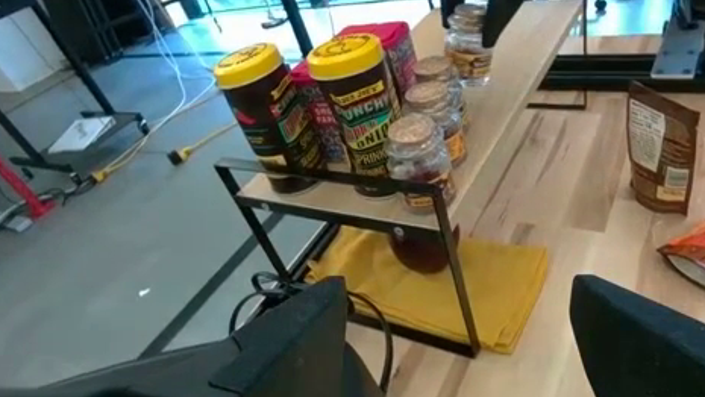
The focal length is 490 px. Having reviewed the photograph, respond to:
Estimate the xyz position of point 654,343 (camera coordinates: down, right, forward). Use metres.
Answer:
(0.022, 0.046, 0.069)

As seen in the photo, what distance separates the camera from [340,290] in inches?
3.92

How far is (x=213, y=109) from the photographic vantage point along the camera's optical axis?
123.77 inches

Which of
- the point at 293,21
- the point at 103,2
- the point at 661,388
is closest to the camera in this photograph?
the point at 661,388

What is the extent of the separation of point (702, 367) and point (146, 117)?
355.9 centimetres

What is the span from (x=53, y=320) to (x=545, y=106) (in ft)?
6.562

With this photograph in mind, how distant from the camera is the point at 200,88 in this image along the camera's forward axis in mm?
3469

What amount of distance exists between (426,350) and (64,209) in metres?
2.739

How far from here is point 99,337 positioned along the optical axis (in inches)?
71.37

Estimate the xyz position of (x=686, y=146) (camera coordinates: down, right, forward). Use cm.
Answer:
(-4.5, 28.6, 39.2)

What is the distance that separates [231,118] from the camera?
2947 mm

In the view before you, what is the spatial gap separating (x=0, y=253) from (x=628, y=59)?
280.3 cm

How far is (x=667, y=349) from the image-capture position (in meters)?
0.066

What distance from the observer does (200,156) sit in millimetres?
2697

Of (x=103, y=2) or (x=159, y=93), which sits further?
(x=103, y=2)

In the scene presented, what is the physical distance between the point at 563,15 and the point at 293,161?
354 mm

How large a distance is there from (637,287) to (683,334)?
39.1cm

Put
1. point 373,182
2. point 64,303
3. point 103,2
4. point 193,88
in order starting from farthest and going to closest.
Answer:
point 103,2 → point 193,88 → point 64,303 → point 373,182

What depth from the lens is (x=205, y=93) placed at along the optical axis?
3378 mm

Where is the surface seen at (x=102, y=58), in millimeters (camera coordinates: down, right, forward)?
(-1119, -1989, 4206)

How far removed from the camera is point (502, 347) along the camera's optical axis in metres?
0.394

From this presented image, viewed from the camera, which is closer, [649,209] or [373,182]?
[373,182]

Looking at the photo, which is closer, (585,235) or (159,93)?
(585,235)
